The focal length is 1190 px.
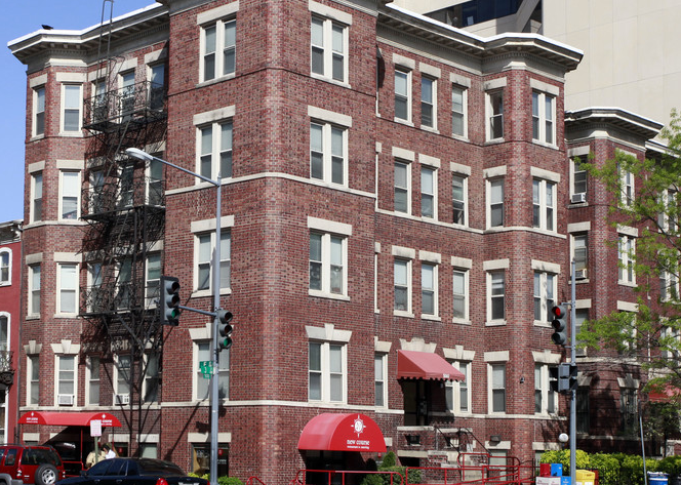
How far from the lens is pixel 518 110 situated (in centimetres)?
4602

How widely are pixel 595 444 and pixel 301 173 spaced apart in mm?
18319

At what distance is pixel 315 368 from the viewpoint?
37.1 meters

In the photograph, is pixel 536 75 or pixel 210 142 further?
pixel 536 75

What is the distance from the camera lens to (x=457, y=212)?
1802 inches

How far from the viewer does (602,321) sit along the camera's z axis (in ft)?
142

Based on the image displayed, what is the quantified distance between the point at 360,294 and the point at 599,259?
48.5 ft

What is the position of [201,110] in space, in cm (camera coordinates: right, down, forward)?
(-458, -436, 3903)

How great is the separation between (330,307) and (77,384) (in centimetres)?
1181

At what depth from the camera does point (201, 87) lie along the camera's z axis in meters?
39.1

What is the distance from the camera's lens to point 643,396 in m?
49.6

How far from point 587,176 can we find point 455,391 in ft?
40.0

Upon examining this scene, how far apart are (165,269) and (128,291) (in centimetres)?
360

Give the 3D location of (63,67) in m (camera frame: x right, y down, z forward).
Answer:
(-10.81, -6.83, 45.95)

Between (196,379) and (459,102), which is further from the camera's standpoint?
(459,102)

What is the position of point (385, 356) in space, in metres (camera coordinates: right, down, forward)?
(1.53, 3.92, 41.20)

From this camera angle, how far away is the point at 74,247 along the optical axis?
1774 inches

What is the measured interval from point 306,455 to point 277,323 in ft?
14.0

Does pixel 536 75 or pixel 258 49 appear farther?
pixel 536 75

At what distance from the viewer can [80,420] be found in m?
43.0

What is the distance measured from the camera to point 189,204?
3902 cm
